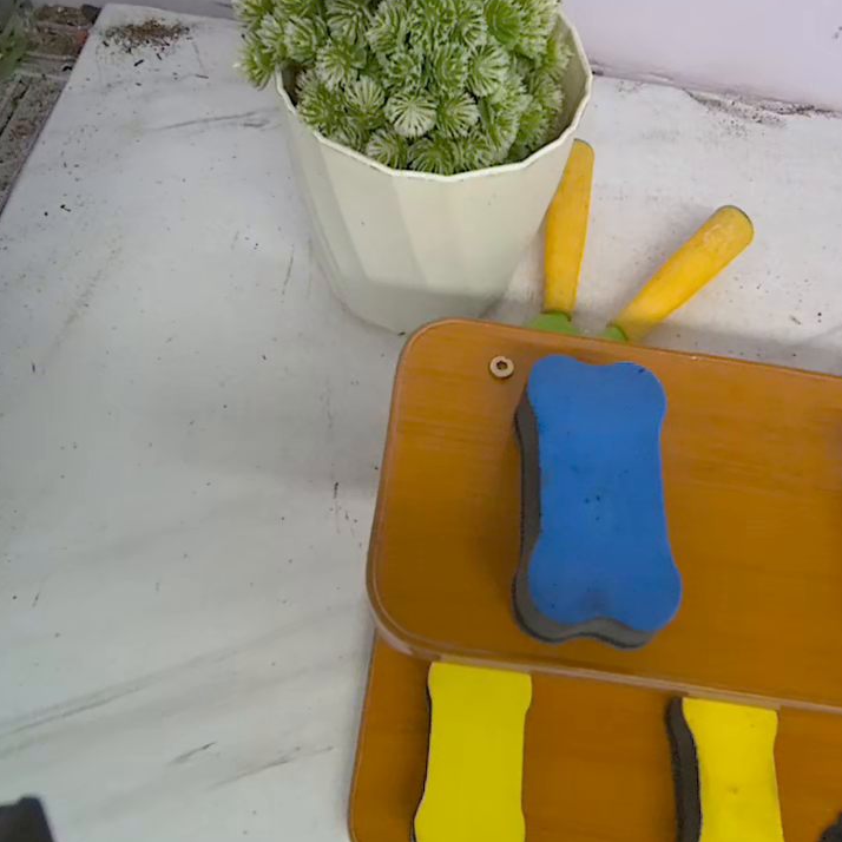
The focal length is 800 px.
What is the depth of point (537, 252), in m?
0.453
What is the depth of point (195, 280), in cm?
42.4
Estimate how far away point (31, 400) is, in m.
0.380
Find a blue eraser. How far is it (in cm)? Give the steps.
Pixel: (600, 581)
Endpoints: (597, 637), (601, 364)
Size in the image = √((601 - 597)² + (637 - 364)²) = 273 px
Real size ≈ 6.8 cm
Depth = focal length · real size / size in the image = 800 · 6.8 / 273 = 19.9 cm
